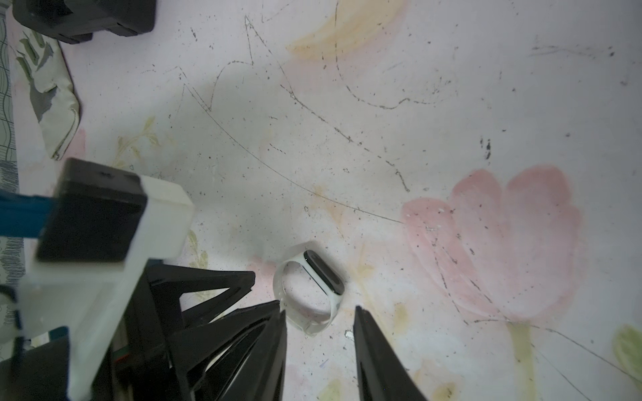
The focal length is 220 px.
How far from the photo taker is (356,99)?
0.192 m

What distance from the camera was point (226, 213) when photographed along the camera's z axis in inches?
10.04

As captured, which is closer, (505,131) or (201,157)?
(505,131)

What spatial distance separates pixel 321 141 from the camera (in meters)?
0.206

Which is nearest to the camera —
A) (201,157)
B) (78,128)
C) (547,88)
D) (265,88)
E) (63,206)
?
(63,206)

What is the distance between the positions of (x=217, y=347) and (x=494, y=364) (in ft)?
0.611

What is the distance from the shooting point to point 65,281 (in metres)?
0.085

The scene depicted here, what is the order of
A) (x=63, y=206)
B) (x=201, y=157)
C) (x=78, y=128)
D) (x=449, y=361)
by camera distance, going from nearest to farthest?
(x=63, y=206)
(x=449, y=361)
(x=201, y=157)
(x=78, y=128)

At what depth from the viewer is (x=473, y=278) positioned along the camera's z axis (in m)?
0.162

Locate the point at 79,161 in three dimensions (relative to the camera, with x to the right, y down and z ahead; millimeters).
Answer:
(-99, -13, 93)

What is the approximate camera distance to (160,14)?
291 millimetres

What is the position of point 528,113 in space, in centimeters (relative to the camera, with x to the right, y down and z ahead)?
(13.8, -5.0, 14.7)

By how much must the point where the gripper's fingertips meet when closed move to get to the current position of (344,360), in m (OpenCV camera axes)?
(0.024, 0.087, 0.107)

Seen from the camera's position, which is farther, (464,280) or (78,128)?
(78,128)

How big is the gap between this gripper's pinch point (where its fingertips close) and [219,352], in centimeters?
7.5

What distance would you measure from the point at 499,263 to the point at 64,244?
0.762ft

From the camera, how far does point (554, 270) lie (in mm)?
144

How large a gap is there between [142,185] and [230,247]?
168 mm

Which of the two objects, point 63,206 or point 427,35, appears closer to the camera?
point 63,206

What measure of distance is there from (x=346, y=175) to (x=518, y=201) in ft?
0.397

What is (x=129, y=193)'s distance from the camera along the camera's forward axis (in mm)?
89

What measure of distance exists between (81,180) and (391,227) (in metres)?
0.181

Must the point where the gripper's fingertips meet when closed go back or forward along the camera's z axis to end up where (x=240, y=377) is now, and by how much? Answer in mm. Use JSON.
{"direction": "back", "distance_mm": 33}

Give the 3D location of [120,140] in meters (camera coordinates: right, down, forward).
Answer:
(-0.295, -0.077, 0.336)

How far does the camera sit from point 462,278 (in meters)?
0.164

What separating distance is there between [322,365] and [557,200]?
218 mm

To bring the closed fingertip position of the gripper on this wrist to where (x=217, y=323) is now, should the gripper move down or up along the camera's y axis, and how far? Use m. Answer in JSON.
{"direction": "down", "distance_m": 0.023}
